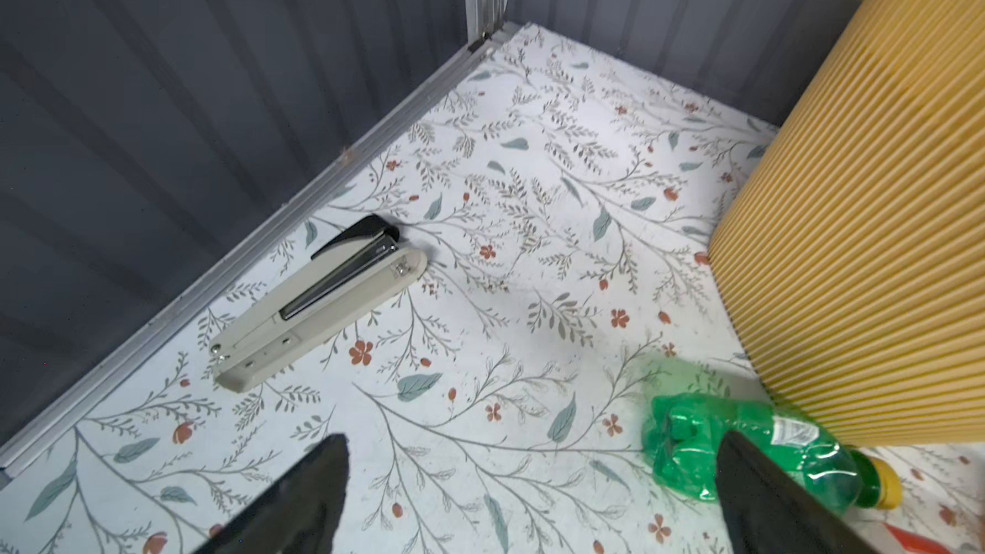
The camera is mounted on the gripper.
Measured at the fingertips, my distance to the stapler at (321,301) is 0.23 m.
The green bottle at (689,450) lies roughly 0.17 m from the fingertips.
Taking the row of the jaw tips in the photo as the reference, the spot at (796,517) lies below it.
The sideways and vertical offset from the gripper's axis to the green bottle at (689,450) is 0.10 m right and 0.12 m down.
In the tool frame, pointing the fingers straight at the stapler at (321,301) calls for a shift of 0.15 m left and 0.07 m down.
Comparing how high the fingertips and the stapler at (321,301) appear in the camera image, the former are lower.
